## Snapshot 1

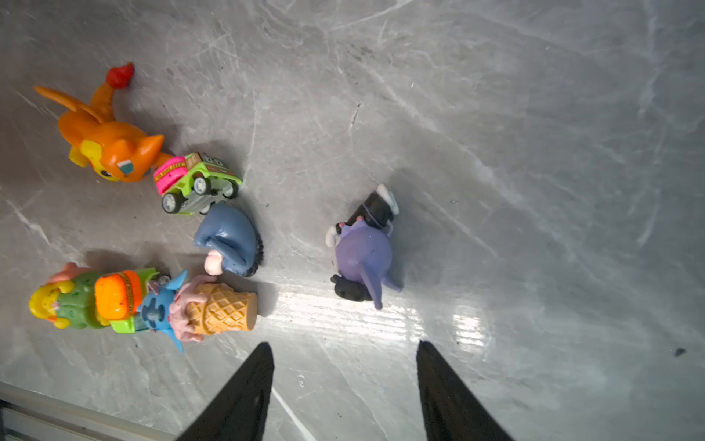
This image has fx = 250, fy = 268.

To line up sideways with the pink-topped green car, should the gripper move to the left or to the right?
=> left
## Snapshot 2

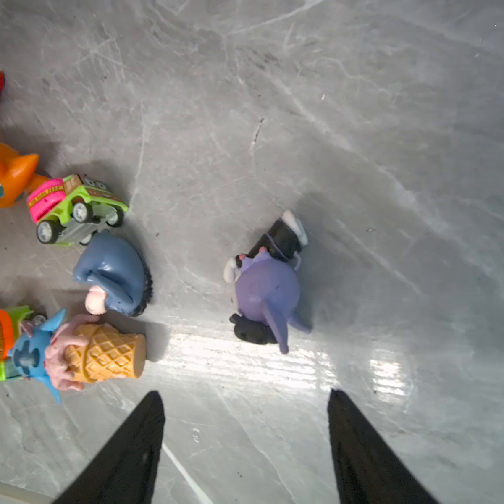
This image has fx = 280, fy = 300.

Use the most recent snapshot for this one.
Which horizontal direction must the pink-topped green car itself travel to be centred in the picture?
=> right
